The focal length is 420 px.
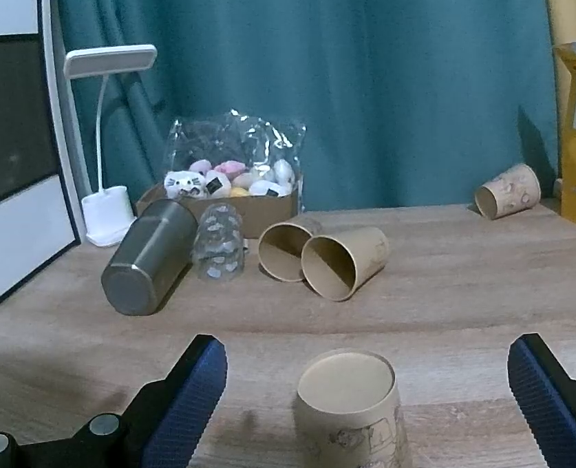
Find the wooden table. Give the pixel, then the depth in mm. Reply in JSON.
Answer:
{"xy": [477, 310], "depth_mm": 382}

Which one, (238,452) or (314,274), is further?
(314,274)

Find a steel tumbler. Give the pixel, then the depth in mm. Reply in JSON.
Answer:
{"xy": [146, 264], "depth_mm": 447}

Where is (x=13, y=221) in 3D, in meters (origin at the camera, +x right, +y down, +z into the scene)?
(-0.435, -0.016, 0.565)

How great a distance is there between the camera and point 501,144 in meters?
0.612

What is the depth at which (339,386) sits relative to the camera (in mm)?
212

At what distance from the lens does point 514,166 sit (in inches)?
24.36

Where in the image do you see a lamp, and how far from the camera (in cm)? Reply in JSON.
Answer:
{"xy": [108, 216], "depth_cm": 70.1}

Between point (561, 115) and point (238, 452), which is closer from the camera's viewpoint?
point (238, 452)

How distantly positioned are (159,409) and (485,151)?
65.8 centimetres

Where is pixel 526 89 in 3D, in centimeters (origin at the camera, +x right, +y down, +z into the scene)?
(37.6, -23.5, 57.7)

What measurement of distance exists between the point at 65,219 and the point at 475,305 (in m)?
0.663

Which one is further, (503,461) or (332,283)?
(332,283)

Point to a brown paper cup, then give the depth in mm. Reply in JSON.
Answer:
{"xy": [354, 435], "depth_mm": 194}

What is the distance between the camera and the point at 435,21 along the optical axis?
550 mm

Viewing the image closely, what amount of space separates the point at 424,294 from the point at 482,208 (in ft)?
0.813

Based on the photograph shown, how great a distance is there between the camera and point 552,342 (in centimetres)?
30.8

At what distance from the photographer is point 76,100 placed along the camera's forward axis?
0.682 m

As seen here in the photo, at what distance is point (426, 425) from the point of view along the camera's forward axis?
26.5 centimetres

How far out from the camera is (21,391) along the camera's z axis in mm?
345

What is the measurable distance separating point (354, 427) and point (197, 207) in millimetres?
460
